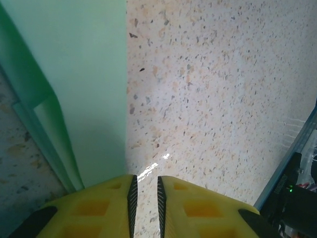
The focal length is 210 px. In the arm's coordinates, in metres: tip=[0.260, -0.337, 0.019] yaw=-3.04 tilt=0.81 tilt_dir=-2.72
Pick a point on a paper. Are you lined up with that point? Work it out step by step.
Paper: pixel (79, 59)
Where the gripper would land if lowered straight down: (133, 176)
Gap right in the picture ≈ -0.023 m
Gap up in the picture ≈ 0.055 m
Picture right, in the arm's axes = (cos(yaw), sin(yaw)) = (cos(-3.04), sin(-3.04)) = (-0.995, -0.101)
Picture up, in the arm's axes = (-sin(yaw), cos(yaw)) = (0.101, -0.995)
Move = gap right × picture right + gap up × picture up = -0.023 × (-0.995, -0.101) + 0.055 × (0.101, -0.995) = (0.028, -0.052) m
Target = tip + move = (0.260, -0.337) + (0.028, -0.052) = (0.288, -0.389) m
Length of the move = √(0.028² + (-0.052)²) = 0.059 m
Lined up (within 0.02 m)? 0.059 ≥ 0.02, so no
